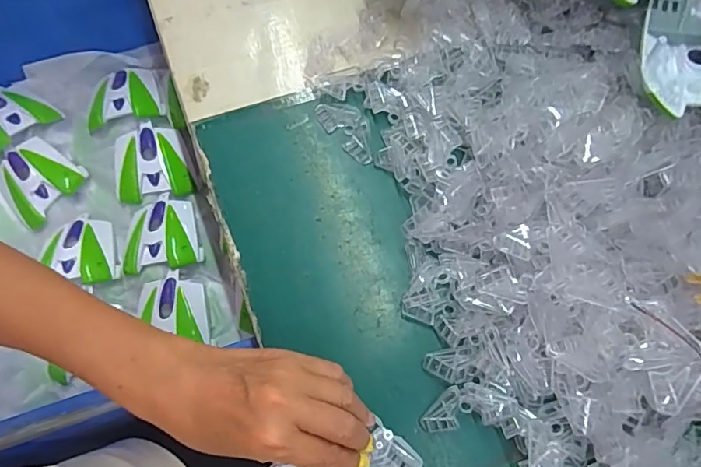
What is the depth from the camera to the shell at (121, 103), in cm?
62.6
